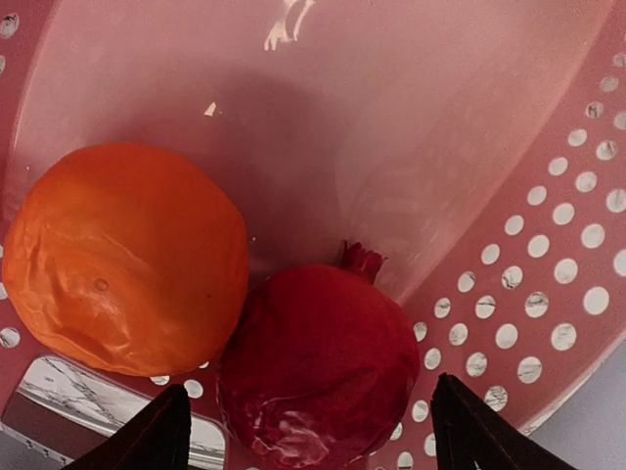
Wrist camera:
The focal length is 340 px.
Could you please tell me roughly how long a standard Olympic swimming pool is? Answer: 50 metres
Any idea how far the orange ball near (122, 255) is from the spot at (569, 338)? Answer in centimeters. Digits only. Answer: 12.3
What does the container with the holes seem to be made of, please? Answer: Plastic
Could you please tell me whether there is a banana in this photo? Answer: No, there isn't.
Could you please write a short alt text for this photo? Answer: Two round, fruit-like objects, one orange and one dark red, rest in a pink container with holes.
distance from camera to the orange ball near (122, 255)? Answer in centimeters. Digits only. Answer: 6.6
